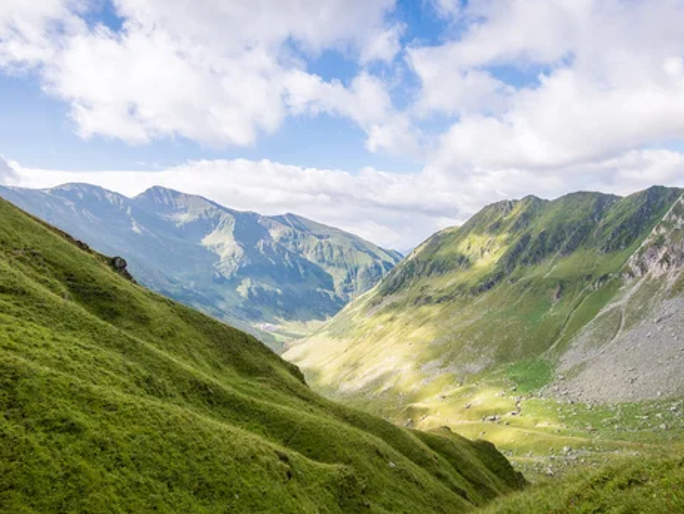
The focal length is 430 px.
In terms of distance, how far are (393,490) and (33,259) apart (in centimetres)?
5221

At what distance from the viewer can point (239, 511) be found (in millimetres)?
30640

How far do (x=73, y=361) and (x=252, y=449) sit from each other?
55.0ft

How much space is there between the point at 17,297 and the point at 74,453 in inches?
947

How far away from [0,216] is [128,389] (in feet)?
135

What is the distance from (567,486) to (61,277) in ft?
202

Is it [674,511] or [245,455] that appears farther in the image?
[245,455]

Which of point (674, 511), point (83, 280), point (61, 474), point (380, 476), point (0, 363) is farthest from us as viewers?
point (83, 280)

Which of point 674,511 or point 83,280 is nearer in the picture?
point 674,511

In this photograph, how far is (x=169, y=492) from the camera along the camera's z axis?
95.1ft

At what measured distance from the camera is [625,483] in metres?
11.3

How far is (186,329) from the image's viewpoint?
62.9 metres

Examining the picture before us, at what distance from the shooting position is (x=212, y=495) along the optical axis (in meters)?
30.8

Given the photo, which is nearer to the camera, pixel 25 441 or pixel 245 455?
pixel 25 441

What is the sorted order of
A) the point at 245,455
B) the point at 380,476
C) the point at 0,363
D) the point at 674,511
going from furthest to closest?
the point at 380,476, the point at 245,455, the point at 0,363, the point at 674,511

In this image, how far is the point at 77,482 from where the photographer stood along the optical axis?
83.6 ft

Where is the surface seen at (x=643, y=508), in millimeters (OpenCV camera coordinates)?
(6321, 5274, 8666)

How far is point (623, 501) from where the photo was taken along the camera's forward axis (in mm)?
9826

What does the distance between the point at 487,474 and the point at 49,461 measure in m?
66.8

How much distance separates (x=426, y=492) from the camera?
164 feet

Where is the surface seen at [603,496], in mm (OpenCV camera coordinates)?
(6932, 6354, 11007)

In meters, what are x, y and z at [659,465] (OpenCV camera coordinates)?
(8.62, 5.66, 11.20)

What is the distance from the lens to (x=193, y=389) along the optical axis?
1796 inches
